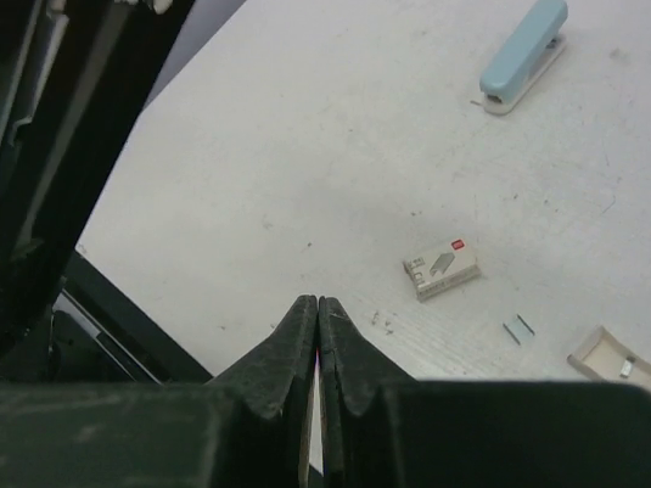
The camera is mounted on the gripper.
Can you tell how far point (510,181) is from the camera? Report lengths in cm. Around 40.4 cm.
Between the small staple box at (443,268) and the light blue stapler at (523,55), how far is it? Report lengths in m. Close to 0.203 m.
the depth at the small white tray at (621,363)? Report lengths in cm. I'd say 31.2 cm.
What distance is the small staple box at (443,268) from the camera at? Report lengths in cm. Its depth is about 36.8 cm.
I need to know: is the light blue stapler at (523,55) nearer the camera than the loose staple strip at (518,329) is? nope
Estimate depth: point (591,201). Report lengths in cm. That's 37.3 cm.
